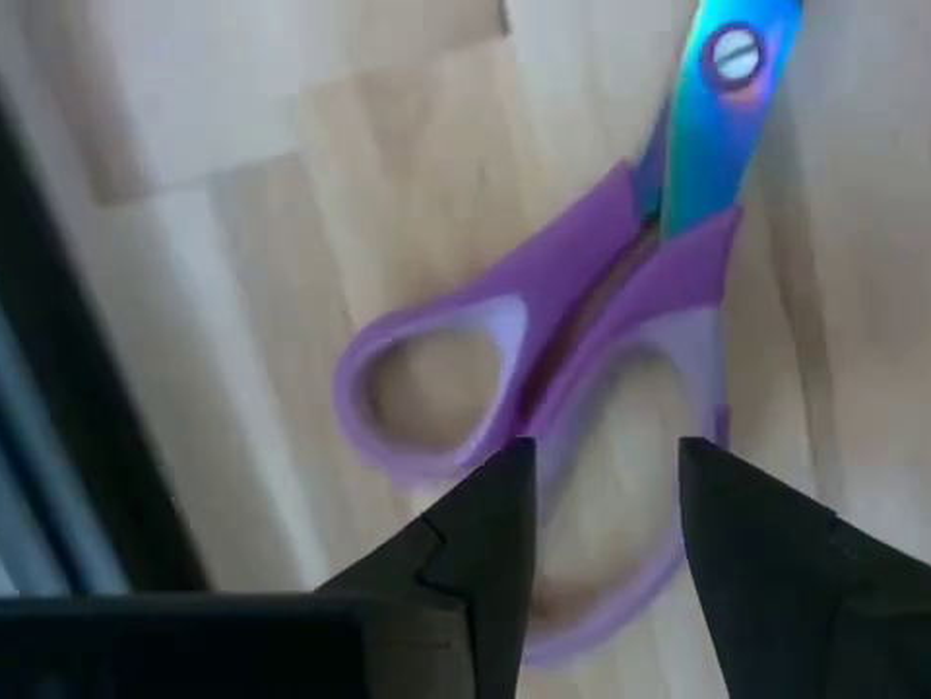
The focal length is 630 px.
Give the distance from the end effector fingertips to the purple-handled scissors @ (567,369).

3 cm

